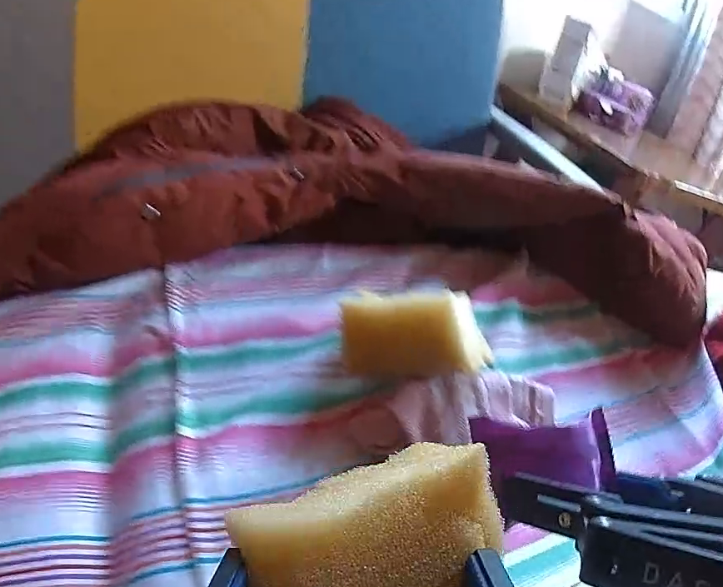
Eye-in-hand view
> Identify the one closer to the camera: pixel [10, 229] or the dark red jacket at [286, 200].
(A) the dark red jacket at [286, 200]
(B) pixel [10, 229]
(B) pixel [10, 229]
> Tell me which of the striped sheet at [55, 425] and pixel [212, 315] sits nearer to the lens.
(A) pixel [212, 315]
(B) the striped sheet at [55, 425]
(B) the striped sheet at [55, 425]
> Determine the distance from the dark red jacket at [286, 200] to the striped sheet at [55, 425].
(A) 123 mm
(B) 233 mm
(B) 233 mm
